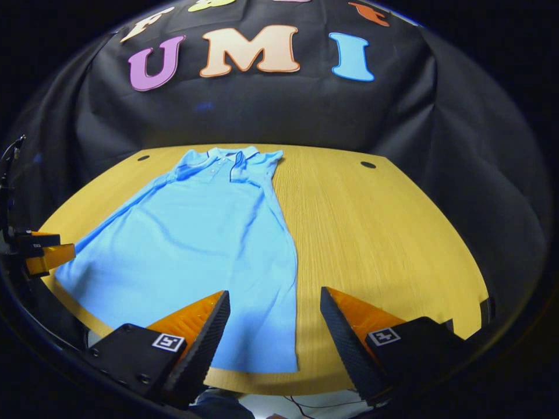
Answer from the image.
Which of the point at (338, 206) or the point at (371, 113) is the shorter distance from the camera?
Answer:
The point at (338, 206).
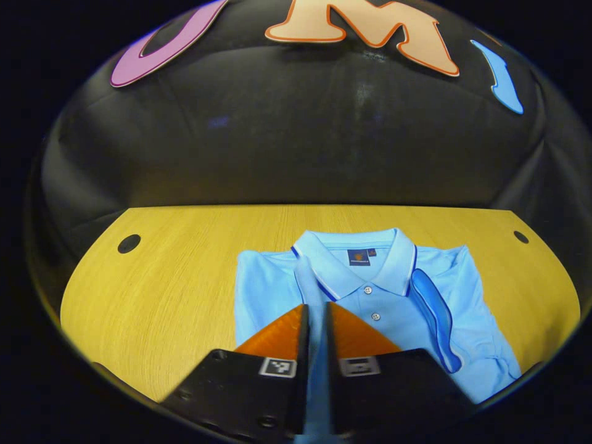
Which of the point at (394, 320) or the point at (338, 91) is the shorter distance from the camera?
Answer:
The point at (394, 320).
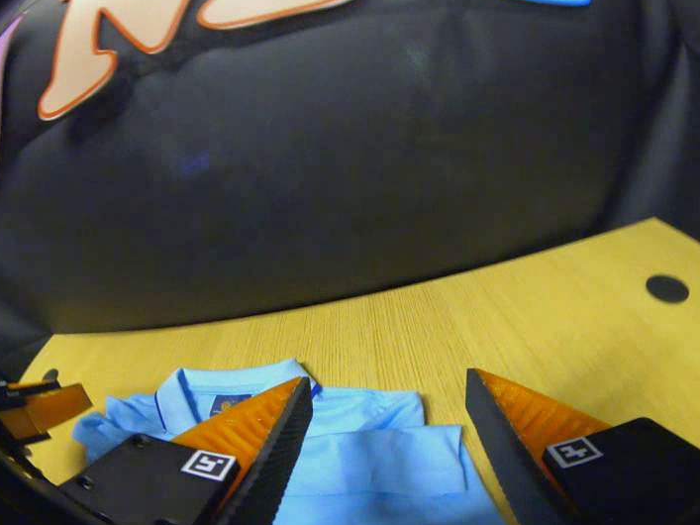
Which of the point at (513, 393) or the point at (501, 363) is the shorter distance from the camera?
Answer:
The point at (513, 393).
